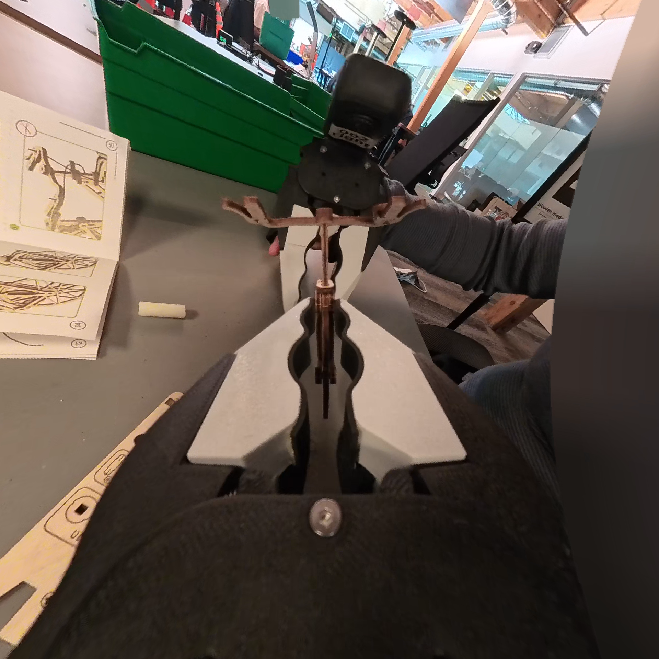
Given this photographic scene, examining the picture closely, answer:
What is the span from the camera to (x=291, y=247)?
0.763ft

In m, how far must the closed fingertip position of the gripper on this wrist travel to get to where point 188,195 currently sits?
0.264

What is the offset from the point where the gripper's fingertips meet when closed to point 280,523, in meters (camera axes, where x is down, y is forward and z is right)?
(0.050, -0.103, -0.009)

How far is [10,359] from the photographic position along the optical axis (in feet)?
0.448

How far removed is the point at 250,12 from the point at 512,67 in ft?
14.905

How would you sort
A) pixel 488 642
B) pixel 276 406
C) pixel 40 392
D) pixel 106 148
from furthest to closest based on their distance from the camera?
pixel 106 148
pixel 40 392
pixel 276 406
pixel 488 642

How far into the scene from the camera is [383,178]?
250mm

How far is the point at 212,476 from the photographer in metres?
0.060

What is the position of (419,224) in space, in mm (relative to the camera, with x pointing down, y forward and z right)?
(-132, 348, 114)

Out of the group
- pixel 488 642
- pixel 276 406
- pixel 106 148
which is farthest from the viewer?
pixel 106 148

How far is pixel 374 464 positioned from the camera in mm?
71

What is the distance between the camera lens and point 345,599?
0.041m

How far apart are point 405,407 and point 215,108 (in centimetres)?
39.1

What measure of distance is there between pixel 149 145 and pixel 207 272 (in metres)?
0.206

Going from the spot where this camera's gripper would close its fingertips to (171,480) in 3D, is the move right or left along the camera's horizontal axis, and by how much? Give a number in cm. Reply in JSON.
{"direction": "left", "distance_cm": 3.4}

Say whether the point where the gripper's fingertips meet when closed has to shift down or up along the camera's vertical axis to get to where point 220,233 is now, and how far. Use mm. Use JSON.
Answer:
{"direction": "up", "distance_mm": 86}

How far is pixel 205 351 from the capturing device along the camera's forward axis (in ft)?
0.627

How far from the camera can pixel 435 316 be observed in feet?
6.909

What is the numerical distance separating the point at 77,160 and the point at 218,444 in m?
0.233

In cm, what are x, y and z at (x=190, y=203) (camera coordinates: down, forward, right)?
(-13.9, 30.5, -15.3)

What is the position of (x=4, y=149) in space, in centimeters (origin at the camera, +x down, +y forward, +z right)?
(-10.9, 16.7, -19.6)

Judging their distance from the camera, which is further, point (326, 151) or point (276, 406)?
point (326, 151)

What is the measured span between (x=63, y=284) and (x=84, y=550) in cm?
17.3

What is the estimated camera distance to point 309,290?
0.303m

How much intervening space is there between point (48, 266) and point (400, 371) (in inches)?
8.47

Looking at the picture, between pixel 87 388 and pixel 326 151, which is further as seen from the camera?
pixel 326 151

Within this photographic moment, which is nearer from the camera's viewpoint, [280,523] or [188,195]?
[280,523]
